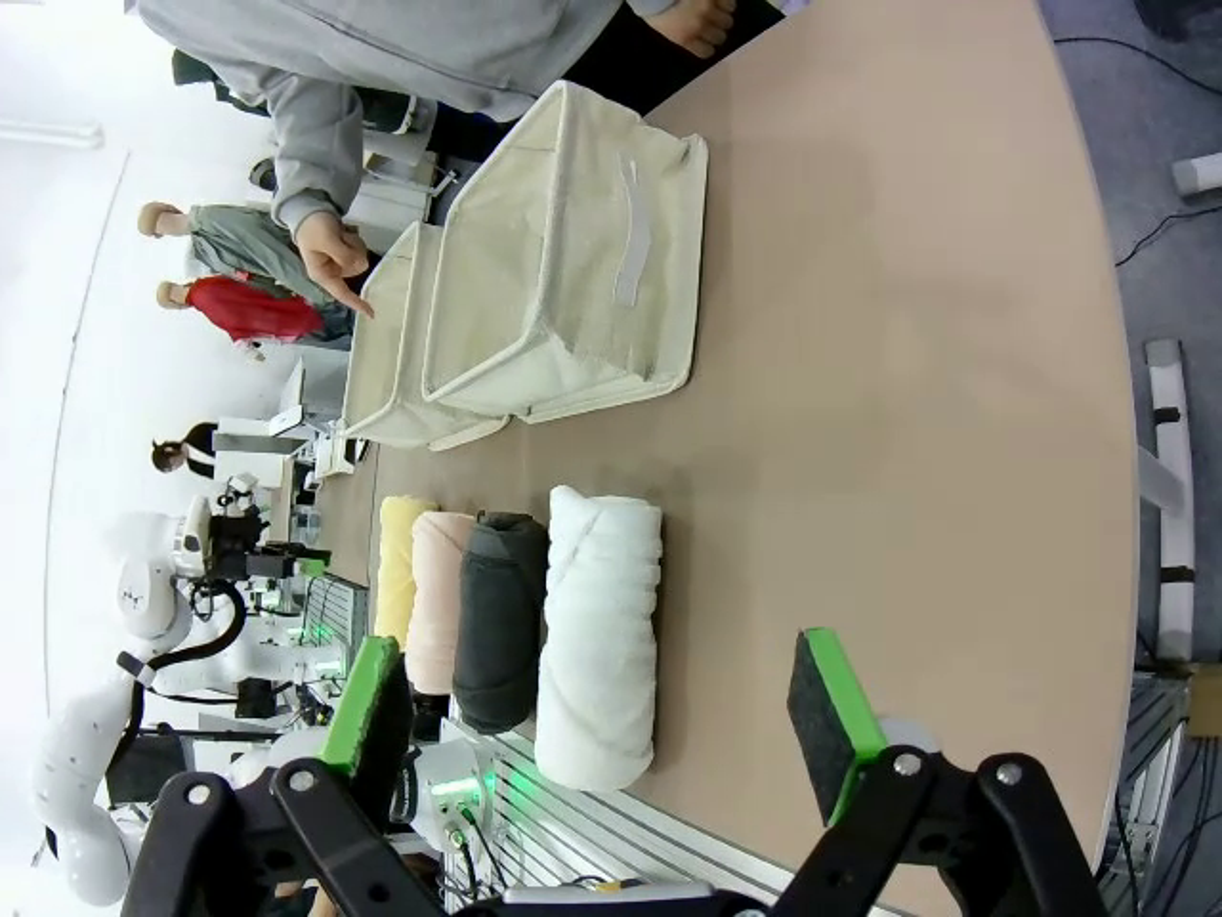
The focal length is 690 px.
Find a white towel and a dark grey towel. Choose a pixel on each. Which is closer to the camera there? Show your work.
White towel: at (600, 650), depth ≈ 46.0 cm
Dark grey towel: at (503, 581), depth ≈ 61.3 cm
Depths: 46.0 < 61.3
Closer to the camera: white towel
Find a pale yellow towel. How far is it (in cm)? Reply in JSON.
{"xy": [396, 581], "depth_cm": 90.8}
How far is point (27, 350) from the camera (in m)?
3.501
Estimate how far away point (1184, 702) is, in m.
0.710
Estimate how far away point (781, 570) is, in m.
0.410
